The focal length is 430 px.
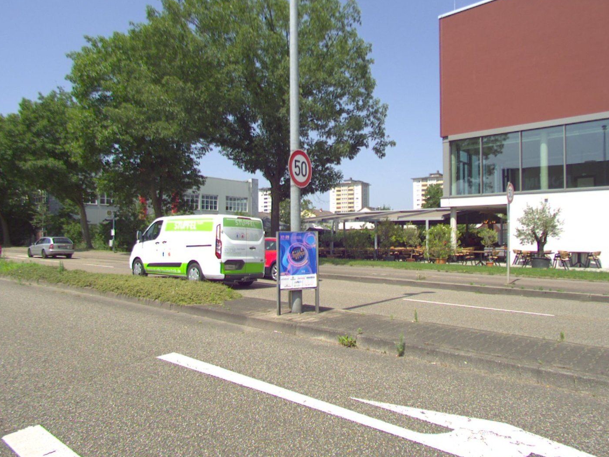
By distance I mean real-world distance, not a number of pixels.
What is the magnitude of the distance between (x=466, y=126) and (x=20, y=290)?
22.6 metres

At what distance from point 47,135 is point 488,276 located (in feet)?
119

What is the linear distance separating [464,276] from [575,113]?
11915 millimetres

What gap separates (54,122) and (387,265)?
1357 inches

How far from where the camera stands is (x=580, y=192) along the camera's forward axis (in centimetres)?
2105

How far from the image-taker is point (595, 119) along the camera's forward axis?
20.7m

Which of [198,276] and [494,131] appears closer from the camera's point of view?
[198,276]

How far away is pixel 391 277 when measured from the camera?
15.5m

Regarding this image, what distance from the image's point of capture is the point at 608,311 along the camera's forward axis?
903cm

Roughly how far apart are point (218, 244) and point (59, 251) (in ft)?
69.4

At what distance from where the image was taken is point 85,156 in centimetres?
2831

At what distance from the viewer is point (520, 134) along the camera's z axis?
22856mm

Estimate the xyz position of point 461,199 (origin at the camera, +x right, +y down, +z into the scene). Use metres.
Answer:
(8.97, -1.65, 24.83)

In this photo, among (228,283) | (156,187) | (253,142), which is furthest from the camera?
(156,187)

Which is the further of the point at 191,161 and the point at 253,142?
the point at 191,161

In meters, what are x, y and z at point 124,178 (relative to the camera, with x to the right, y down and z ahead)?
(-13.26, -3.63, 32.02)

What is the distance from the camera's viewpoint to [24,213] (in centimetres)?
5449

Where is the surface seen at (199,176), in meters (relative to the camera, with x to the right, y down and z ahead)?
(-8.25, -3.95, 34.21)

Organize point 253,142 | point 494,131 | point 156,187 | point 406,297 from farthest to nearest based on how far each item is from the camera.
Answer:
point 156,187, point 494,131, point 253,142, point 406,297

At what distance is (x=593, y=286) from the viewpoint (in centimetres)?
1238

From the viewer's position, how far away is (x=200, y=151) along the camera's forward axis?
27.1 meters

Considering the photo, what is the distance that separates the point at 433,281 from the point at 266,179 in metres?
12.5

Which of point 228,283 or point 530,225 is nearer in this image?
point 228,283
